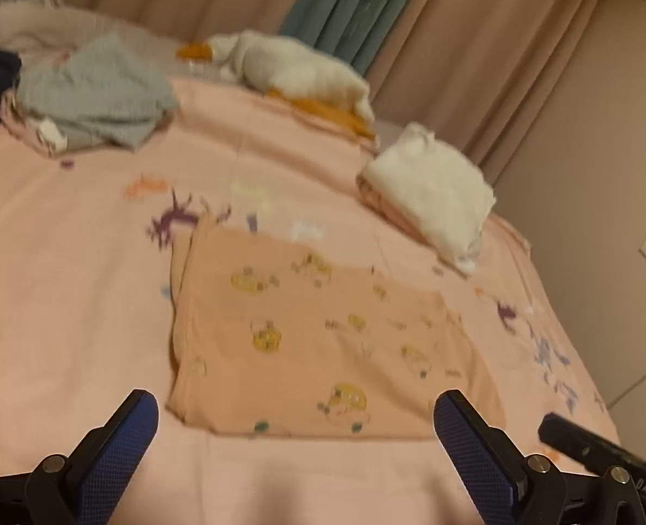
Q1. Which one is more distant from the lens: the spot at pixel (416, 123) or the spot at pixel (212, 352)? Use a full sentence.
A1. Out of the spot at pixel (416, 123) and the spot at pixel (212, 352), the one further from the camera is the spot at pixel (416, 123).

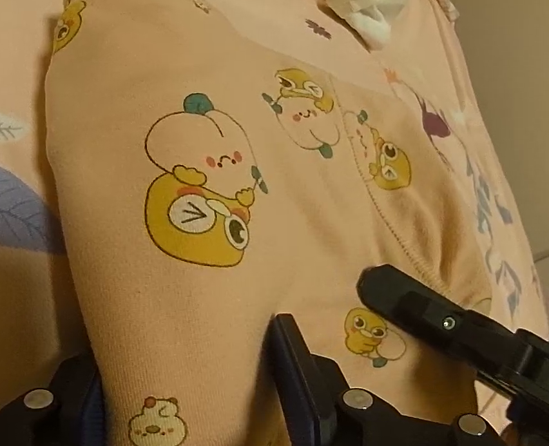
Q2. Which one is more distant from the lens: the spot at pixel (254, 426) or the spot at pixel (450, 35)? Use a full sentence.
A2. Out of the spot at pixel (254, 426) and the spot at pixel (450, 35), the one further from the camera is the spot at pixel (450, 35).

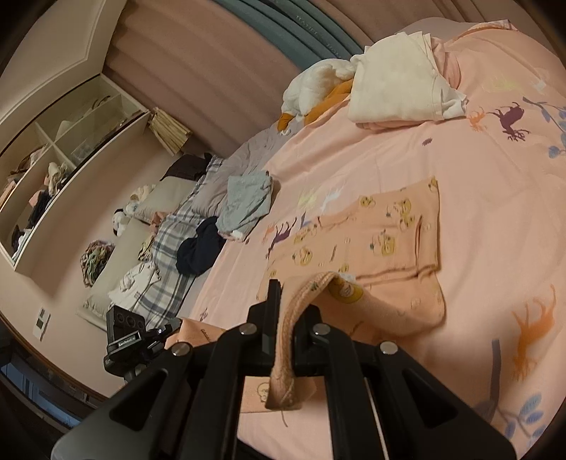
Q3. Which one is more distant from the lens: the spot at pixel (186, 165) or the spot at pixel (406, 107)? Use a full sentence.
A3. Out of the spot at pixel (186, 165) and the spot at pixel (406, 107), the one further from the camera is the spot at pixel (186, 165).

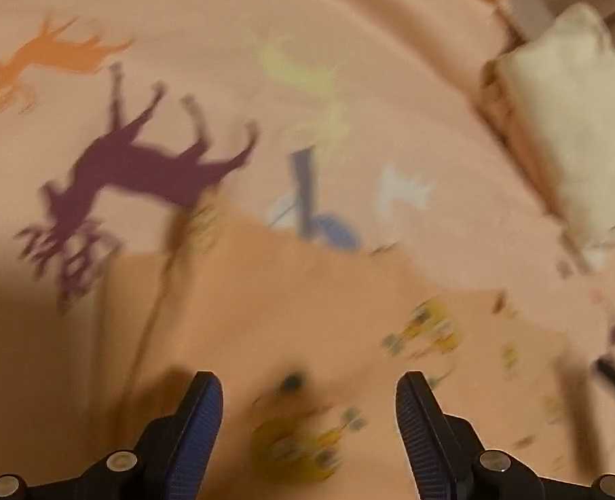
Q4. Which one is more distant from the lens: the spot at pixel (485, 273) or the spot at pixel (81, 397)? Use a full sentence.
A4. Out of the spot at pixel (485, 273) and the spot at pixel (81, 397), the one further from the camera is the spot at pixel (485, 273).

